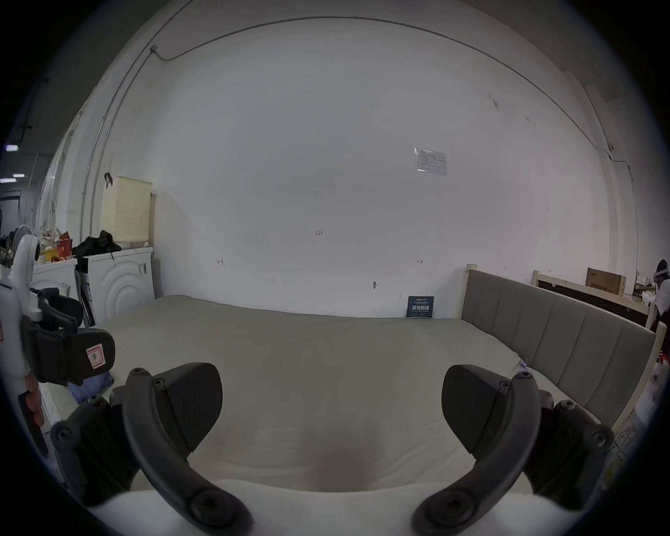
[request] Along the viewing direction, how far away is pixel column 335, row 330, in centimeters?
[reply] Pixel column 335, row 330 is at a depth of 92.9 cm.
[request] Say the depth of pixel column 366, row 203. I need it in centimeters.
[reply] From the lens, pixel column 366, row 203 is about 109.2 cm away.
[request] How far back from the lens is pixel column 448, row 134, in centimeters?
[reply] The z-distance from the camera to pixel column 448, row 134 is 100.4 cm.
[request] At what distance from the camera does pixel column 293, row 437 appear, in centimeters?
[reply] Pixel column 293, row 437 has a depth from the camera of 32.7 cm.
